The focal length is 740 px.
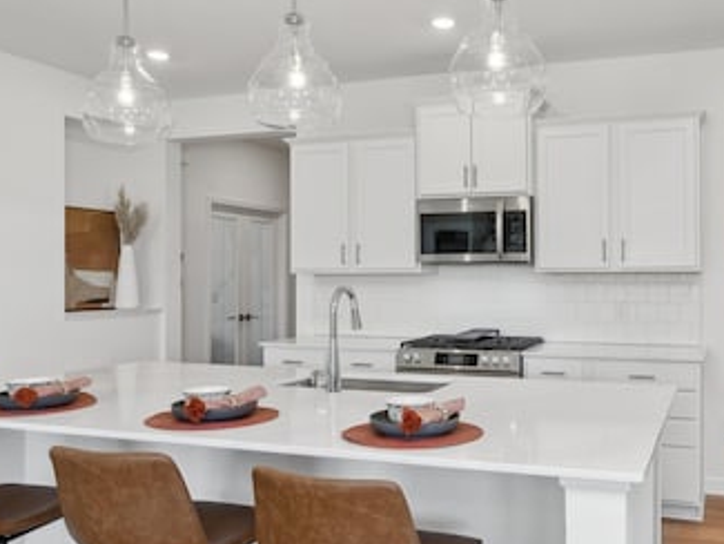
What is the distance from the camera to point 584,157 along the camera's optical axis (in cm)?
428

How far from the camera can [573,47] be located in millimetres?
4359

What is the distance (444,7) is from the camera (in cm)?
387

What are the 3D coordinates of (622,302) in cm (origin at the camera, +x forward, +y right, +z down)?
(451, 165, 19)

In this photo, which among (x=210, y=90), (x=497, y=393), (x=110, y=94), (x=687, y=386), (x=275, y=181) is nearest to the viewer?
(x=497, y=393)

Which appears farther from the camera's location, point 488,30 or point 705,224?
point 705,224

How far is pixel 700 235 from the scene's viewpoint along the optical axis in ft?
13.4

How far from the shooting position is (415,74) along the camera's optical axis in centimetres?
512

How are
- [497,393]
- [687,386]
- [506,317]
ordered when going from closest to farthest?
[497,393]
[687,386]
[506,317]

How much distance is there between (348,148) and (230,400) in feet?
10.0

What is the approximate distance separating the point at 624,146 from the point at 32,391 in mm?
3227

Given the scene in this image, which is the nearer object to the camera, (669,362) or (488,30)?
(488,30)

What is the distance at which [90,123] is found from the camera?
3.28 meters

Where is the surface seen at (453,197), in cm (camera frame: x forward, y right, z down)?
(463, 58, -46)

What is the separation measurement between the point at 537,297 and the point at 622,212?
0.87 metres

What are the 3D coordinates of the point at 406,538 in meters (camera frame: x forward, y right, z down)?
(1.62, 0.10, 0.59)

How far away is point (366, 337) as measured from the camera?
17.1 feet

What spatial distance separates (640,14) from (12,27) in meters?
3.49

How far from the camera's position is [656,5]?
3651 millimetres

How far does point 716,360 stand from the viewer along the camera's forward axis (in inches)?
166

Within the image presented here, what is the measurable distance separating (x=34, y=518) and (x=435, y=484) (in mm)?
1186

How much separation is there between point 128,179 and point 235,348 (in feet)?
6.45
